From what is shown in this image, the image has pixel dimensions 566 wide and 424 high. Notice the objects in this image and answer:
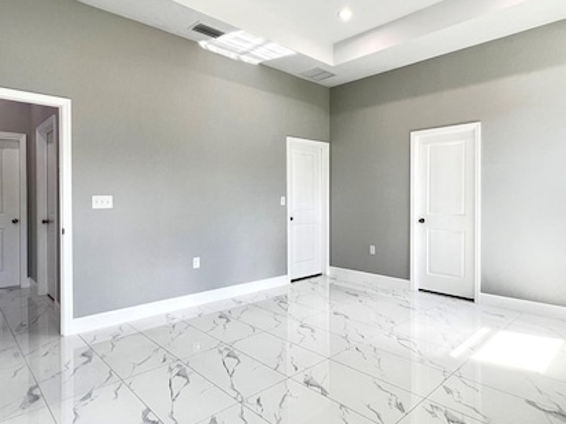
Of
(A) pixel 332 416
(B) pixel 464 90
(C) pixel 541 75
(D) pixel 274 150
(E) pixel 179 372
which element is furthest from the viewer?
(D) pixel 274 150

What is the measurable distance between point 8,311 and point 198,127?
2.87m

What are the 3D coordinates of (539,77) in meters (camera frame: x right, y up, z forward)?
(2.66, 1.39, 3.30)

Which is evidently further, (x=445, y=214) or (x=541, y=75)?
(x=445, y=214)

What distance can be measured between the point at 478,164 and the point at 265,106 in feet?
9.26

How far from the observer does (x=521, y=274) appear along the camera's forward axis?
139 inches

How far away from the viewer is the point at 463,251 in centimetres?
406

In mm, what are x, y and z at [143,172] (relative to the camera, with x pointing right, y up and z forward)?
(-1427, 422, 3862)

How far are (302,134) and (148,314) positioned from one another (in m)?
3.10

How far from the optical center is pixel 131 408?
225 centimetres

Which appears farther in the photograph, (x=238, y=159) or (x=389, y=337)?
(x=238, y=159)

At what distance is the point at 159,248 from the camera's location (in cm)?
399

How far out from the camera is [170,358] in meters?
2.90

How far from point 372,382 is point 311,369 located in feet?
1.47

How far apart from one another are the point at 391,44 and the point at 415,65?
742 millimetres

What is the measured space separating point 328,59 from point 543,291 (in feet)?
12.1

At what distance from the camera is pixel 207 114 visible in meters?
4.28

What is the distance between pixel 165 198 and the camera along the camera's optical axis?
4.02m

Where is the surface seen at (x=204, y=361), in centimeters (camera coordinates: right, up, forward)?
(-58, -114, 281)

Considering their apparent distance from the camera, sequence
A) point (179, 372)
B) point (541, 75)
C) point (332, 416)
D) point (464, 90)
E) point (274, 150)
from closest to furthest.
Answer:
point (332, 416) → point (179, 372) → point (541, 75) → point (464, 90) → point (274, 150)

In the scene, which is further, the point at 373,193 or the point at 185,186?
the point at 373,193

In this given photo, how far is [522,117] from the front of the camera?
11.3 ft

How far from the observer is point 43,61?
330 centimetres
